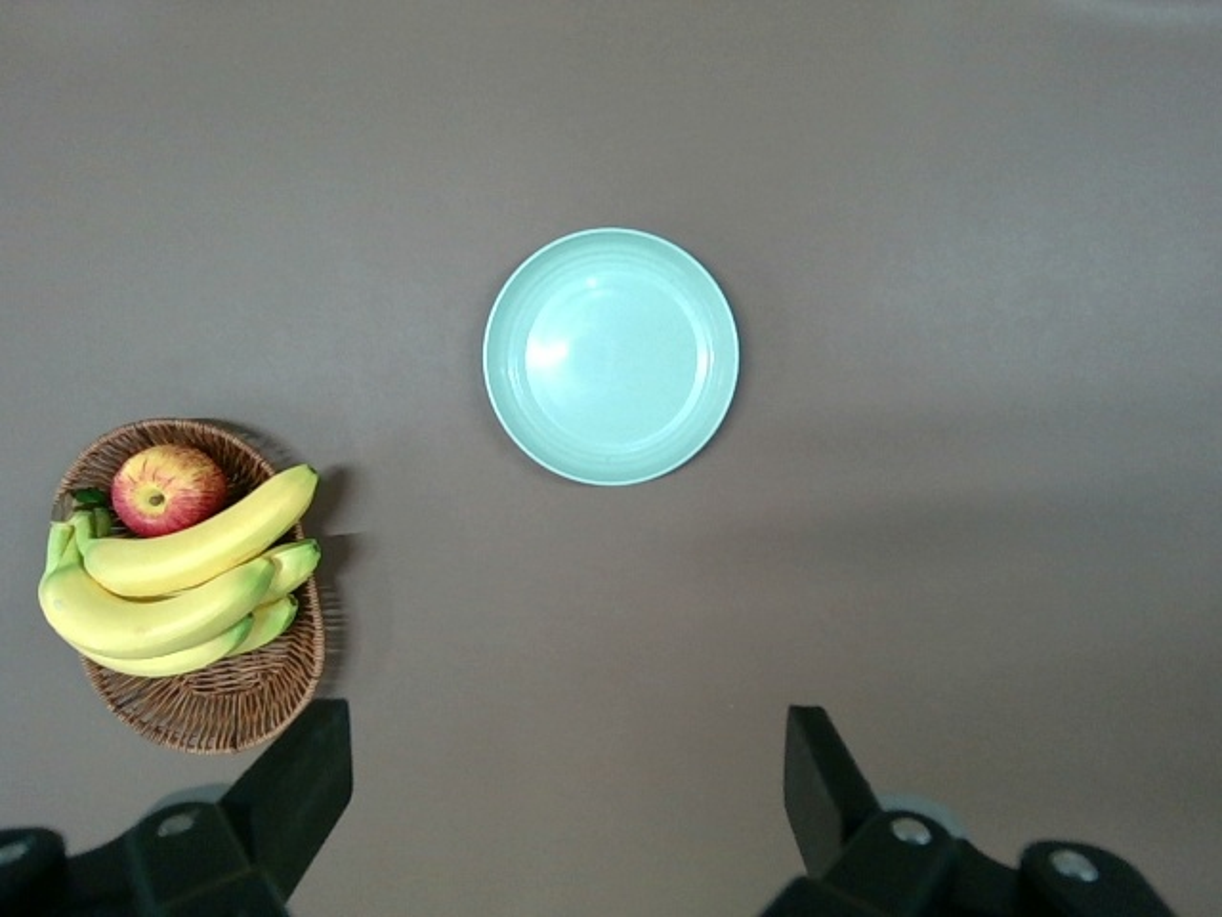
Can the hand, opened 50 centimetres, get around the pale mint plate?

yes

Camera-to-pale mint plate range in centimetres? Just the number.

59.4

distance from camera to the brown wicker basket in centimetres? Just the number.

62.3

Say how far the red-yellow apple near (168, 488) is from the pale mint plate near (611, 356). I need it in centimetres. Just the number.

34.8

